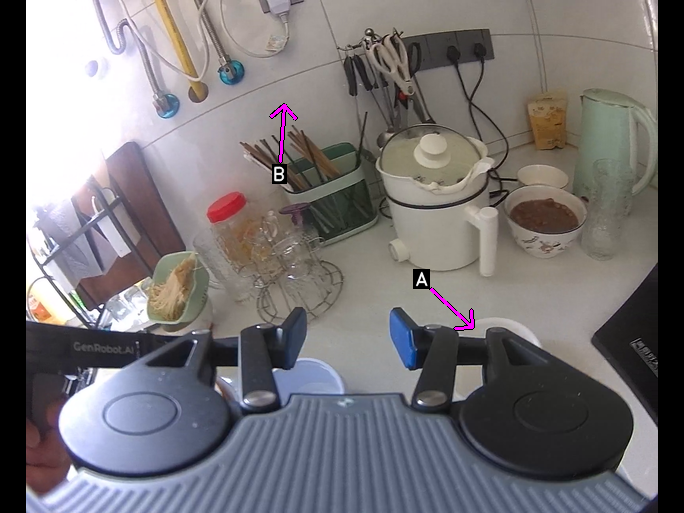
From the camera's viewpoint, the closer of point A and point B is point A.
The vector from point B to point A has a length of 21 inches.
